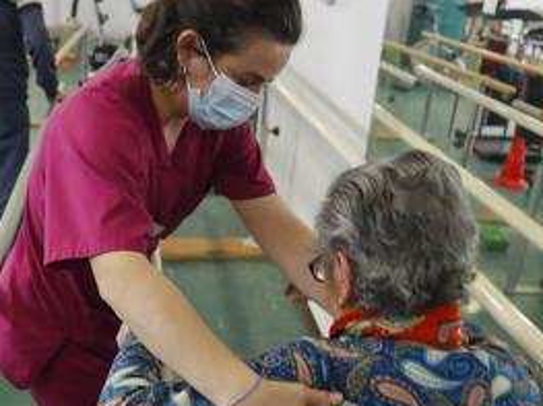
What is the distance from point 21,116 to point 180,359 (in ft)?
9.06

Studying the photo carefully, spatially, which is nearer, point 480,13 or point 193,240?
point 480,13

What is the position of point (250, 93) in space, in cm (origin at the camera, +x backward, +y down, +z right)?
(-111, -17, -3)

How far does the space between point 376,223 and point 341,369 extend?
0.17m

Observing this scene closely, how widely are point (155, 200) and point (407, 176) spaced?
1.67 feet

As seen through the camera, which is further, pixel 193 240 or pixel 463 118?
pixel 463 118

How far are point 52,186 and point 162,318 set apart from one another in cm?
27

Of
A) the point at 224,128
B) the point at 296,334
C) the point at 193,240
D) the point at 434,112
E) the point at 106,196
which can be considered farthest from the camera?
the point at 434,112

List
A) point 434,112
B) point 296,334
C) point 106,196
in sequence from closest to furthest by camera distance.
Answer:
1. point 106,196
2. point 296,334
3. point 434,112

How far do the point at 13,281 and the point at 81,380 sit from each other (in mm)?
232

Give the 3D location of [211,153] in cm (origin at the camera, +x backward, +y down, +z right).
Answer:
(-132, -9, -11)

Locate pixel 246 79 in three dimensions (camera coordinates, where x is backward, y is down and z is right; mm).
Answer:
(-1088, -185, -39)

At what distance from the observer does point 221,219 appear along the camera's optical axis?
14.0 feet

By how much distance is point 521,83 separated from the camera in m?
4.36

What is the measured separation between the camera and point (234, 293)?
335 cm

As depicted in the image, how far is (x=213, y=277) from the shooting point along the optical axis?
3.50 meters

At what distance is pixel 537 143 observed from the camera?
544cm

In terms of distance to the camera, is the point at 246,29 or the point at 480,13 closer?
the point at 246,29

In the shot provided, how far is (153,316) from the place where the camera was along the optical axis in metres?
0.89

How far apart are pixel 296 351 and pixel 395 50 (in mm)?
2164

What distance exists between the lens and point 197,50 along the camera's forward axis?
106 cm

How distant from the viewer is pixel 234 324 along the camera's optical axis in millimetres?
3058

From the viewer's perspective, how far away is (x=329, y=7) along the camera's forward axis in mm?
3204
